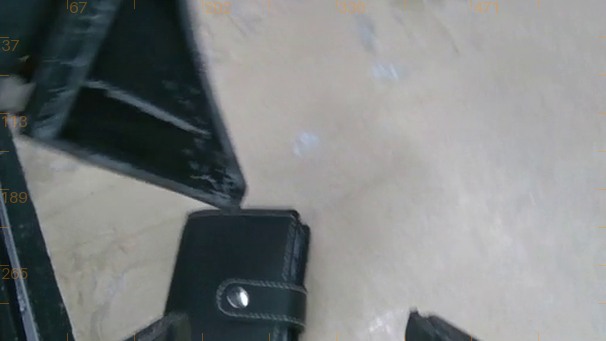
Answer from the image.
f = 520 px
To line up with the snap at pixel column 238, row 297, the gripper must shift left.
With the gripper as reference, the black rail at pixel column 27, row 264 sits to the left.
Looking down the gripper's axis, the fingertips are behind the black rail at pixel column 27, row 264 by fifteen centimetres.
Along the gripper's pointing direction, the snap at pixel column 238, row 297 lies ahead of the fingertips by eight centimetres.
